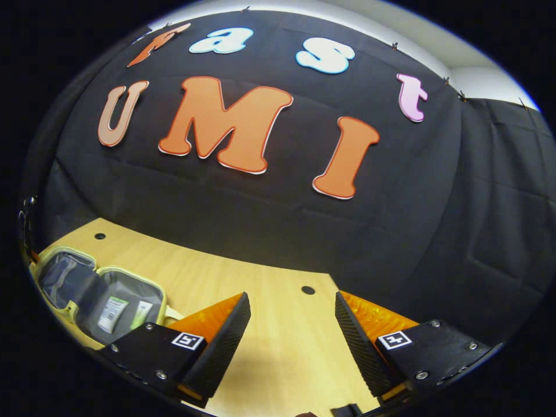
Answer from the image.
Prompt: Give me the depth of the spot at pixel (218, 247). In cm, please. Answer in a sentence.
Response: Relative to the camera, the spot at pixel (218, 247) sits at a depth of 64.3 cm.

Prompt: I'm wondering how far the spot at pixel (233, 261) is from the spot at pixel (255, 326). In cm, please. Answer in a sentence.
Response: The distance separating the spot at pixel (255, 326) and the spot at pixel (233, 261) is roughly 31.9 cm.

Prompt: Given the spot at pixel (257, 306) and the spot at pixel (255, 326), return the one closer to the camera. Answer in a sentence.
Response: Comparing the spot at pixel (257, 306) with the spot at pixel (255, 326), the nearer to the camera is the spot at pixel (255, 326).

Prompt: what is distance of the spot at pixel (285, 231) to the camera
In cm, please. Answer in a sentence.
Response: From the viewpoint of this photo, the spot at pixel (285, 231) is 63.3 cm away.

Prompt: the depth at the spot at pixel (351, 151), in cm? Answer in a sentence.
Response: The photo places the spot at pixel (351, 151) at a depth of 53.8 cm.

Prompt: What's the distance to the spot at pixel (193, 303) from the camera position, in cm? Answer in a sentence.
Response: From the look of it, the spot at pixel (193, 303) is 39.9 cm from the camera.

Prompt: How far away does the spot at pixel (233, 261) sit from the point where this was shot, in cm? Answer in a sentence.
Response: From the viewpoint of this photo, the spot at pixel (233, 261) is 66.4 cm away.

